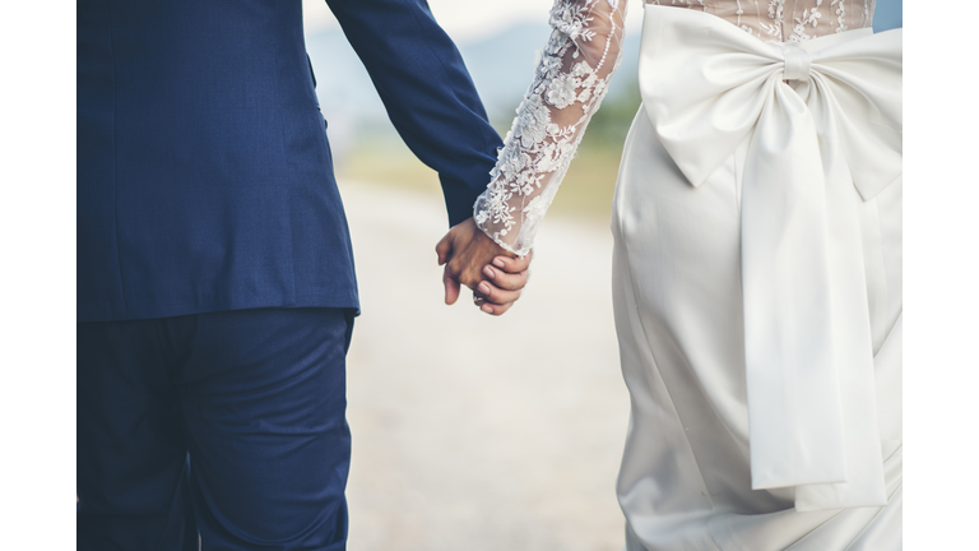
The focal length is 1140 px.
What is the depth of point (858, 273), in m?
1.439
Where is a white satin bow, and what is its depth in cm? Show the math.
Position in the image: (792, 227)
Edges: (757, 40), (841, 506)
Size in the image = √((841 - 757)² + (506 - 40)²) = 474 px
True size ≈ 60.0 cm
Depth = focal length · true size / size in the image = 1140 · 60.0 / 474 = 144.3 cm
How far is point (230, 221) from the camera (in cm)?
143.6
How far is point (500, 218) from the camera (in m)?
1.753
